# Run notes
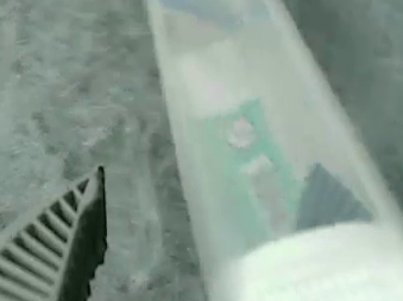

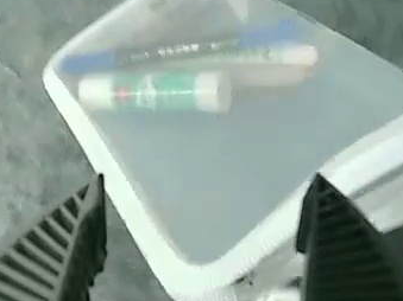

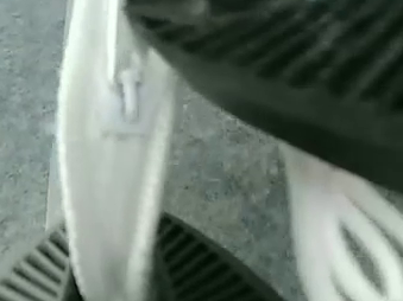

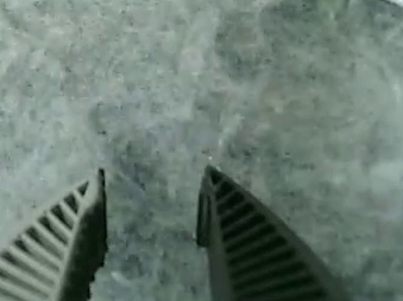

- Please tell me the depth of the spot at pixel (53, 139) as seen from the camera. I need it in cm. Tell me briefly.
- Somewhere near 15.3 cm.
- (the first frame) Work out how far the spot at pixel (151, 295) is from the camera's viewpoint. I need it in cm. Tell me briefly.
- It's roughly 28.7 cm from the lens.
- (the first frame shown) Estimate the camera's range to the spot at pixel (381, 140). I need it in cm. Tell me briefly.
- 30.1 cm or so.
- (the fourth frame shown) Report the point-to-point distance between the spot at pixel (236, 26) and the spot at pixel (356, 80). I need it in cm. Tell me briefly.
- My estimate is 3.9 cm.
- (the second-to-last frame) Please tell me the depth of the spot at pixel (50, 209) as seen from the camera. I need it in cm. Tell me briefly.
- I'd say 30.3 cm.
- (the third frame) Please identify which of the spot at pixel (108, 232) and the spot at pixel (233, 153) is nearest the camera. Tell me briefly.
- The spot at pixel (108, 232) is in front.
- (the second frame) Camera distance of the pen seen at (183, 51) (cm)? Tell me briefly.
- Close to 30.6 cm.
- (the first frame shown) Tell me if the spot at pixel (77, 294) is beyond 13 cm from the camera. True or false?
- false
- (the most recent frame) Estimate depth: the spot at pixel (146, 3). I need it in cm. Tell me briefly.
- That's 16.2 cm.
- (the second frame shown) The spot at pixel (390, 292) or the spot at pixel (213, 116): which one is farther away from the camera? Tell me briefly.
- The spot at pixel (213, 116) lies farther out.
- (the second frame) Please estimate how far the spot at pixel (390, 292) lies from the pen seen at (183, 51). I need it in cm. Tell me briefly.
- approx 23.5 cm
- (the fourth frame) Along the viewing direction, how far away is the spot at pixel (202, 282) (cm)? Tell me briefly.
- It's 14.9 cm away.
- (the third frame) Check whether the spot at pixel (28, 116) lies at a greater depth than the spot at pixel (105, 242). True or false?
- true
